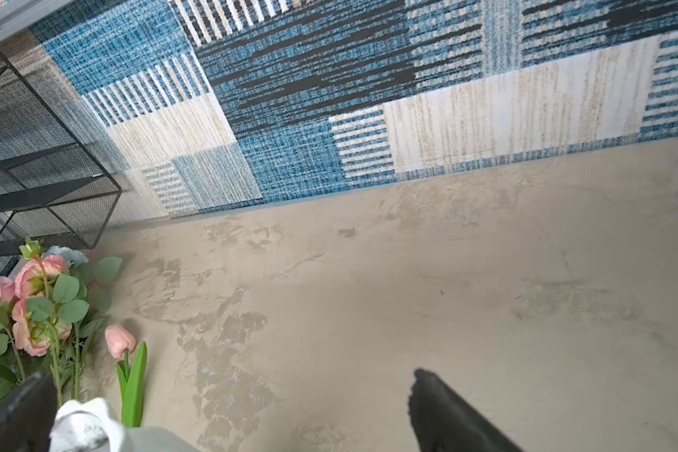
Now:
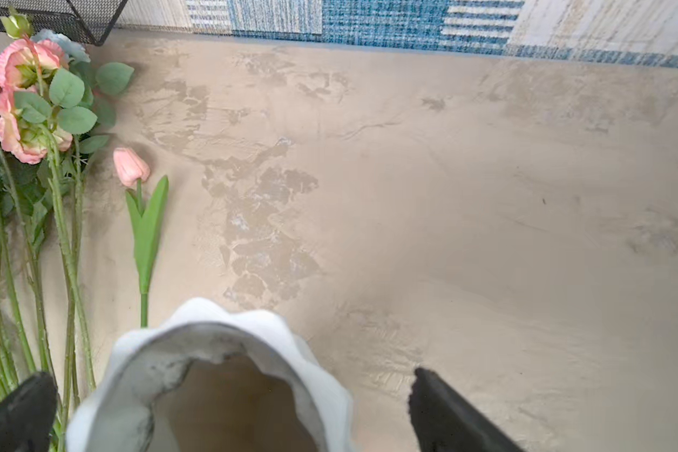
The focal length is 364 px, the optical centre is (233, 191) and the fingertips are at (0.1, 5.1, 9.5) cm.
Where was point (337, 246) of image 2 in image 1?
[286, 372]
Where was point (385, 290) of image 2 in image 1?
[329, 403]
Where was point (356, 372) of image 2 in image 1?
out of view
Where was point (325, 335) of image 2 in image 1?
out of view
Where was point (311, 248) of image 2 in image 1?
[266, 379]
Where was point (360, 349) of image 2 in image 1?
out of view
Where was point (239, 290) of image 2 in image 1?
[210, 435]
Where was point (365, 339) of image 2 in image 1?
out of view
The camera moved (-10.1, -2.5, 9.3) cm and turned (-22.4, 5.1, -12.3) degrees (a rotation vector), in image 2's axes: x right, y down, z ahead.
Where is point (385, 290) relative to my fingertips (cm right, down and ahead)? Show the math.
Match in image 1: (329, 403)
Lens distortion: small
Corrected for the turn = (329, 403) rotated by (22.4, -5.1, 12.3) degrees = (258, 250)
Parallax in x = 258 − 385 = -127 px
Pixels from centre = 258 − 233 = 25 px
Depth = (focal length × move right − pixels from centre × move ahead) ÷ parallax = (364 × (-10.1) − 25 × 9.3) ÷ (-127) = (-3676.4 − 232.5) ÷ (-127) = -3908.9 ÷ (-127) = 30.8 cm
Right of the camera ≈ 12.9 cm
Down from the camera ≈ 7.8 cm
From the fingertips = (right, down, depth) − fingertips = (12.9, 7.8, 30.8) − (0.1, 5.1, 9.5) = (12.8, 2.7, 21.3) cm
Between the fingers? no
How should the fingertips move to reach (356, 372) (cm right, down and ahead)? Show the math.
Match in image 1: out of view, so can't triangulate
Estimated depth ≈ 29.3 cm
Right of the camera ≈ 9.9 cm
Down from the camera ≈ 13.6 cm
From the fingertips = (right, down, depth) − fingertips = (9.9, 13.6, 29.3) − (0.1, 5.1, 9.5) = (9.8, 8.5, 19.8) cm
Between the fingers? no
